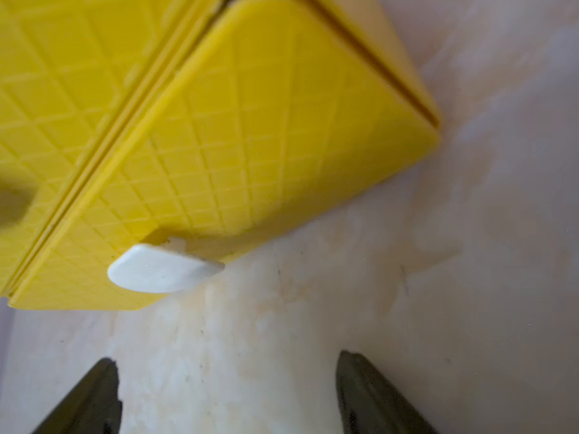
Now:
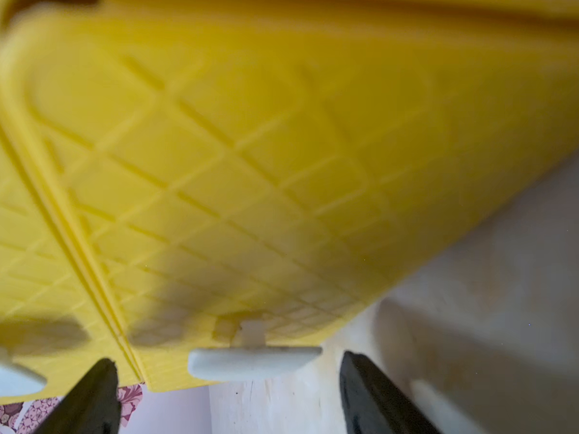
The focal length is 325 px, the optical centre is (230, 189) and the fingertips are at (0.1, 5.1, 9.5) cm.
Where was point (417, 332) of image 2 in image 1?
[283, 268]
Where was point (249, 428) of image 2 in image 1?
[76, 356]
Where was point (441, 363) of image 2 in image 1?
[293, 286]
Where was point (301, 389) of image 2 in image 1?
[158, 322]
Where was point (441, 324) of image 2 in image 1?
[301, 261]
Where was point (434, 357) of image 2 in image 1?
[290, 283]
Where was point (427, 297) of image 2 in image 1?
[295, 245]
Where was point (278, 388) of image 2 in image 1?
[128, 326]
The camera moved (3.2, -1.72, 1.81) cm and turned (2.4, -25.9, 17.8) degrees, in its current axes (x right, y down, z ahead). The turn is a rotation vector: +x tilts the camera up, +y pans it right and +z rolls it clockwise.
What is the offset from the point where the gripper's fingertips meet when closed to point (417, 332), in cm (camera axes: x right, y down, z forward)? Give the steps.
Same point in image 1: (283, 268)
Lens distortion: small
Without the rotation = (283, 268) rotated by (-2.4, 25.9, -17.8) degrees = (491, 251)
Shift in y = 251 − 332 = -81 px
Pixels from centre = 251 − 189 = 62 px
Depth = (focal length × move down − pixels from centre × move ahead) ÷ shift = (325 × (-1.72) − 62 × 1.81) ÷ (-81) = (-559 − 112.22) ÷ (-81) = -671.22 ÷ (-81) = 8.3 cm
Right of the camera ≈ 4.8 cm
Down from the camera ≈ 3.4 cm
From the fingertips = (right, down, depth) − fingertips = (4.8, 3.4, 8.3) − (0.1, 5.1, 9.5) = (4.7, -1.7, -1.2) cm
If I closed now, would that point be between the fingertips? no
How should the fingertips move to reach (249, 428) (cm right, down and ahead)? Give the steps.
Same point in image 1: (76, 356)
Lens distortion: small, but non-square pixels can throw off triangulation
Depth by eye ≈ 28.3 cm
Right of the camera ≈ 1.6 cm
Down from the camera ≈ 19.5 cm
From the fingertips = (right, down, depth) − fingertips = (1.6, 19.5, 28.3) − (0.1, 5.1, 9.5) = (1.5, 14.4, 18.8) cm
If I closed now, would that point be between the fingertips? no
